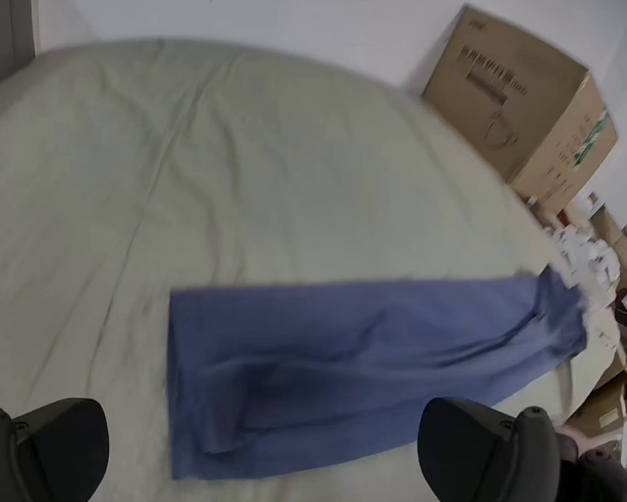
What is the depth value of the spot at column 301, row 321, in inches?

8.9 in.

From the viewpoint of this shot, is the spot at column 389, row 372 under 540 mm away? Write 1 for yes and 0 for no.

1

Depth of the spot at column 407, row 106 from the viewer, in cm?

The depth is 87.3 cm.

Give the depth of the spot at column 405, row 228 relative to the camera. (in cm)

Approximately 36.8 cm.

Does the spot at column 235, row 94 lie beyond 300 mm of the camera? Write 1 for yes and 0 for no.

1

